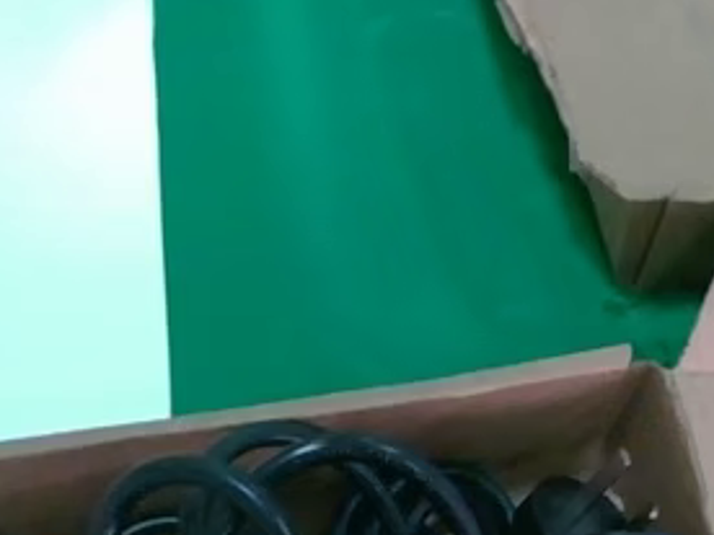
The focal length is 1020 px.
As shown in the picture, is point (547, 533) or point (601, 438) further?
point (601, 438)

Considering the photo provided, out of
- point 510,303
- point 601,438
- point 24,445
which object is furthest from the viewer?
point 510,303

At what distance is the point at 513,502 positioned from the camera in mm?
282

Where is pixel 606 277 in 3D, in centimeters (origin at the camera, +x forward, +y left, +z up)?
(34.2, -8.5, -0.3)

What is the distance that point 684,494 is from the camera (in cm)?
25.2

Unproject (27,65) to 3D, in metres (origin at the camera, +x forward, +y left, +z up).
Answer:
(0.403, 0.117, 0.071)

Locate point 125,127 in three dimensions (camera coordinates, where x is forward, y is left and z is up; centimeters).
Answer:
(38.6, 8.0, 4.8)

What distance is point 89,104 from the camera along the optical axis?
1.287 ft

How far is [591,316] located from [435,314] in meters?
0.052

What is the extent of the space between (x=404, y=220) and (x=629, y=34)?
0.441ft

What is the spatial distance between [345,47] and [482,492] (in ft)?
0.644

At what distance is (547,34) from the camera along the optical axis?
0.412 m

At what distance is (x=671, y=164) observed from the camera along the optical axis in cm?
37.7

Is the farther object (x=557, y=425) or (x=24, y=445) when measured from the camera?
(x=557, y=425)

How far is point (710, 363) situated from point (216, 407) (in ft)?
0.489

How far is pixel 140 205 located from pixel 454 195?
4.20 inches

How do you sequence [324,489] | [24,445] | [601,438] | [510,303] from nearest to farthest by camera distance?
1. [24,445]
2. [324,489]
3. [601,438]
4. [510,303]

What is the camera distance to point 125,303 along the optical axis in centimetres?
34.4

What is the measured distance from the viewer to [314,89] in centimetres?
39.4

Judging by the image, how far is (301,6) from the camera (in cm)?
41.9

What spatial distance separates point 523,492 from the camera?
0.976ft

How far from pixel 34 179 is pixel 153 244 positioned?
4.9 centimetres
